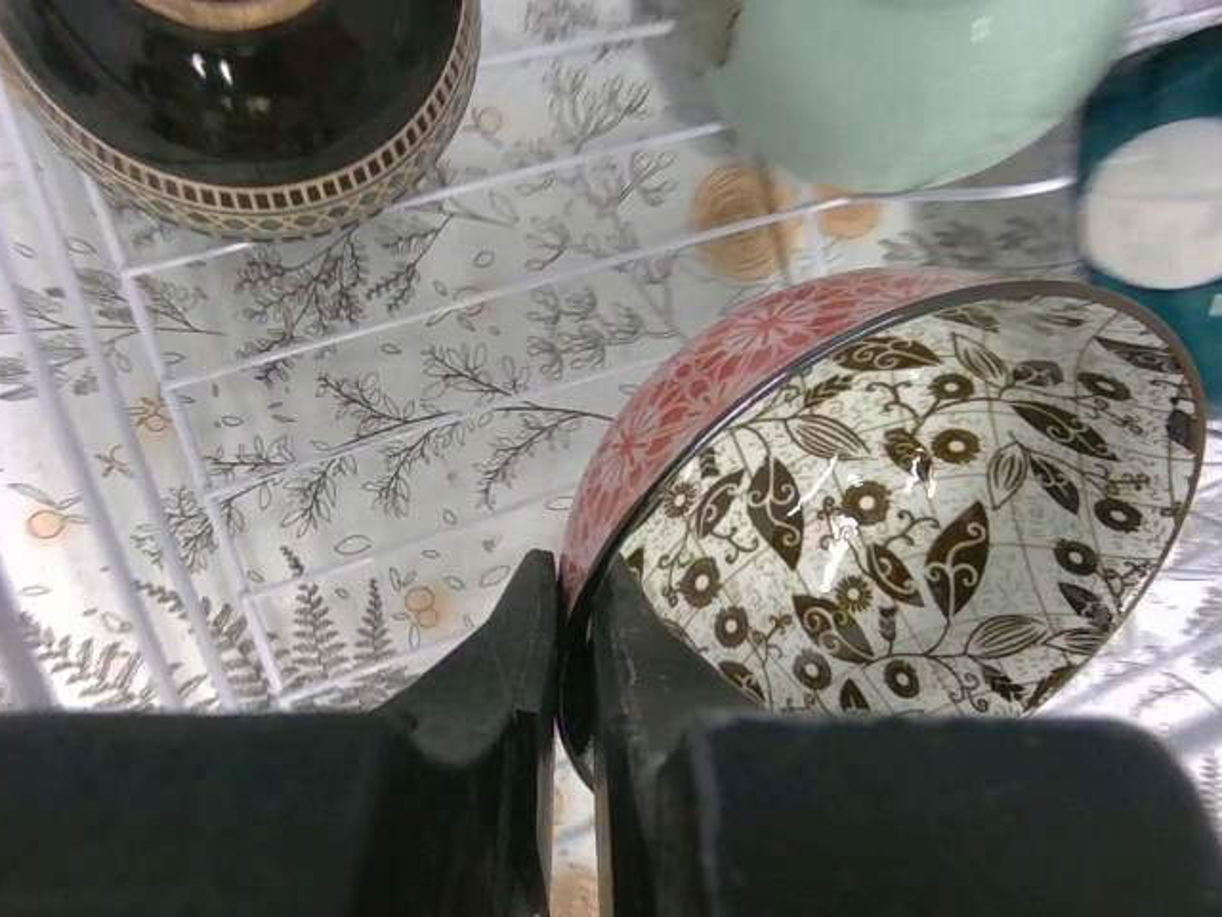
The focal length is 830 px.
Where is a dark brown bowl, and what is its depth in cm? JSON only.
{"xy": [241, 96], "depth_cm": 16.1}
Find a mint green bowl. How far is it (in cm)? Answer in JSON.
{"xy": [909, 77], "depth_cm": 18.9}
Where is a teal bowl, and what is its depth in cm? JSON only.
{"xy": [1215, 230], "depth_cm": 20.1}
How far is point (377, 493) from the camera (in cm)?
25.2
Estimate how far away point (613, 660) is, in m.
0.093
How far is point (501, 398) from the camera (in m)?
0.260
